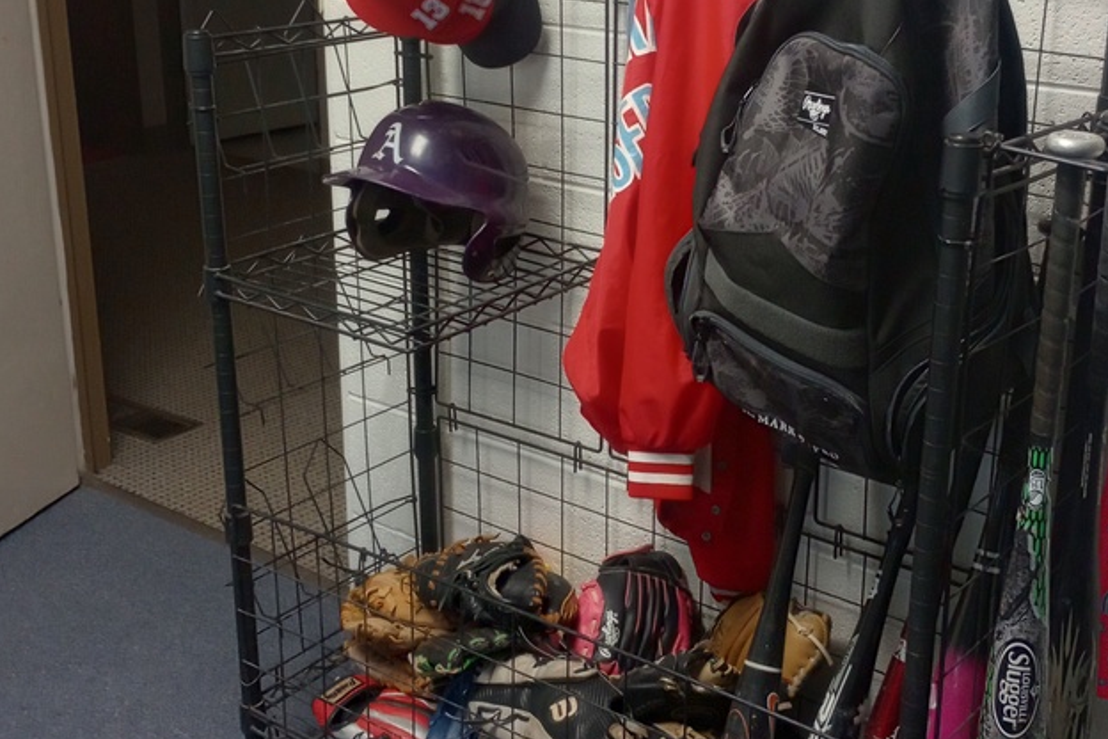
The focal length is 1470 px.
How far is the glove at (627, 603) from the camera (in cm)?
183.4
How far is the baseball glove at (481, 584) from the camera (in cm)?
189.5
